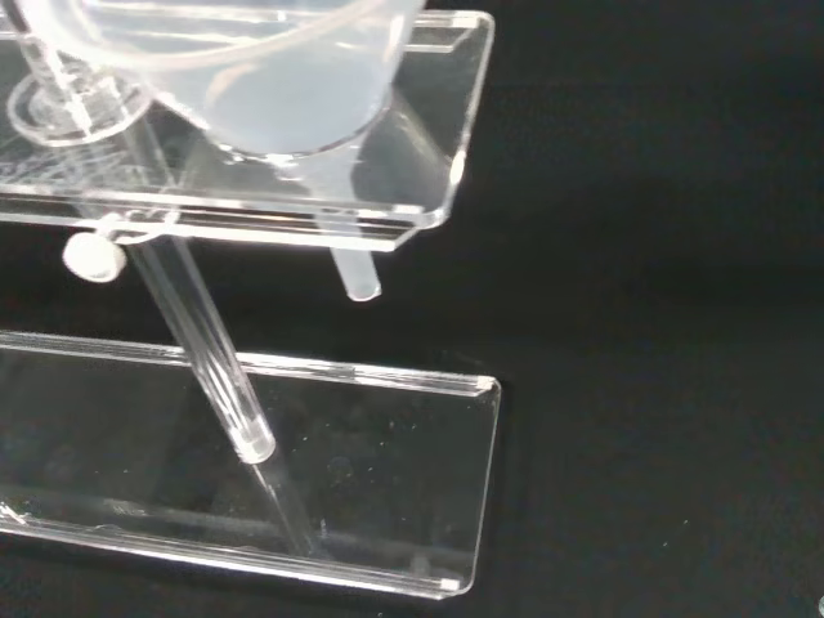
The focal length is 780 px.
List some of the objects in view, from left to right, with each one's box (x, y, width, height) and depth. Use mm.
clear acrylic rack: [0, 12, 501, 587]; 341 mm
clear plastic cup: [18, 0, 406, 154]; 136 mm
white plastic screw: [63, 232, 64, 51]; 203 mm
clear plastic tube: [129, 236, 147, 228]; 241 mm

